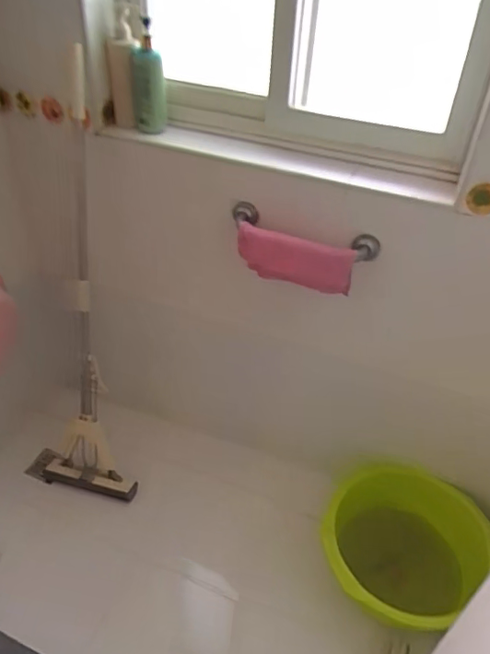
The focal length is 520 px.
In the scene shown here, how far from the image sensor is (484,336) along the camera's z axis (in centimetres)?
117.7

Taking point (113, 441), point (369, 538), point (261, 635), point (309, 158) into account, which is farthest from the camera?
point (113, 441)

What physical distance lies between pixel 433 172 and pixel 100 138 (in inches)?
31.82

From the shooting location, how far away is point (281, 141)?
126.6 cm

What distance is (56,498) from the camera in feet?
5.485

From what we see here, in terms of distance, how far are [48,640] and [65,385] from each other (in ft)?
2.728

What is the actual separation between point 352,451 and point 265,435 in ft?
0.976

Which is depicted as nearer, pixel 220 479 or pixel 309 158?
pixel 309 158

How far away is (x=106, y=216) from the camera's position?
150.7cm

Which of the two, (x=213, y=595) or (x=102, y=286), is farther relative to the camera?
(x=102, y=286)

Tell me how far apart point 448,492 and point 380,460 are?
20.0 centimetres

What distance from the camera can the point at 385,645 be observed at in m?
1.277

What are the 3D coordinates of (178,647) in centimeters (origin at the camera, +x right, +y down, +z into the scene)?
(-17.8, 85.2, 137.9)

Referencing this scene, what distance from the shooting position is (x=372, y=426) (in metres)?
1.527

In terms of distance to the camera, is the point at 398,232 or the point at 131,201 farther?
the point at 131,201

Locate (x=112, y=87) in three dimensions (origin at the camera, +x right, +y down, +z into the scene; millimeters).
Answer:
(-327, -591, 1280)

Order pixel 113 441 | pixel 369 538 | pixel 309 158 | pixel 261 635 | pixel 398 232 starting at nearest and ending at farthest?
pixel 398 232, pixel 309 158, pixel 261 635, pixel 369 538, pixel 113 441

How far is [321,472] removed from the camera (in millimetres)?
1661

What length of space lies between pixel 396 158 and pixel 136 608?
4.481 feet

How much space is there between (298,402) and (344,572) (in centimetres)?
51.7

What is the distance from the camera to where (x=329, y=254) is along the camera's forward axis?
1.109 meters

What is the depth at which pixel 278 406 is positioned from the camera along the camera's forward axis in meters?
1.685

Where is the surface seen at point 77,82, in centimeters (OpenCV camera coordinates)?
(-41.0, -60.0, 127.1)
